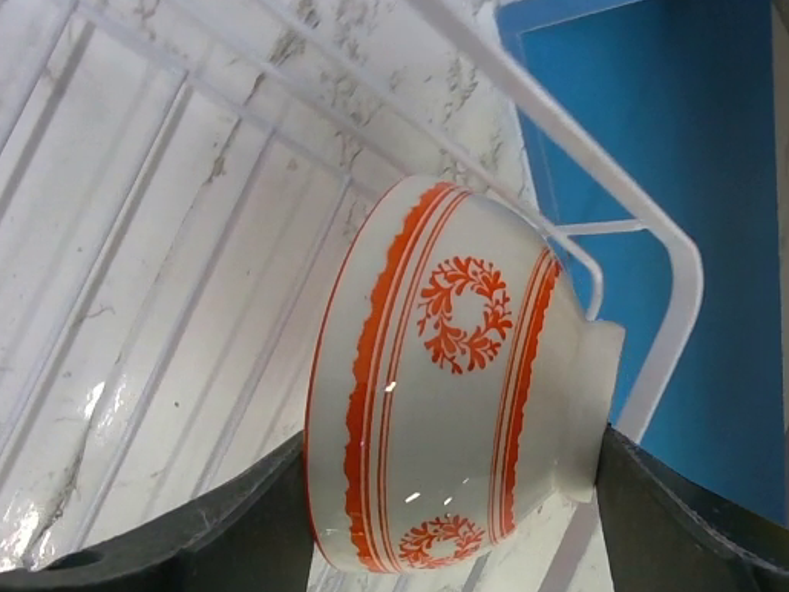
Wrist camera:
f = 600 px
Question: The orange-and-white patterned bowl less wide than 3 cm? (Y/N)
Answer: N

